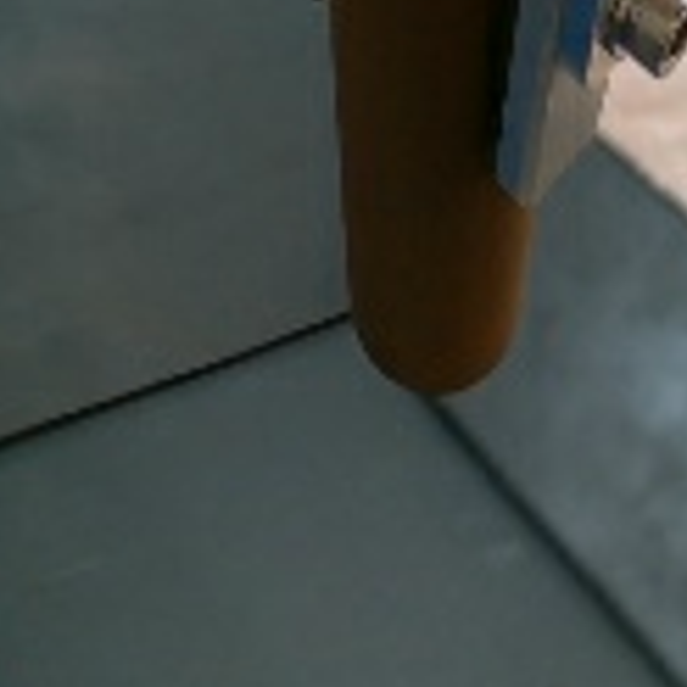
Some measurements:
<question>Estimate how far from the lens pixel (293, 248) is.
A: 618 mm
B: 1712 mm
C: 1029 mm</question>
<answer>A</answer>
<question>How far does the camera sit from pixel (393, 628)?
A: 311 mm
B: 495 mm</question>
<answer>B</answer>
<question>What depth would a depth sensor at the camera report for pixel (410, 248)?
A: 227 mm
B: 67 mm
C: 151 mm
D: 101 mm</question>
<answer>C</answer>
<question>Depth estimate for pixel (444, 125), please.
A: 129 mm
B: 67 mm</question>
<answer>A</answer>
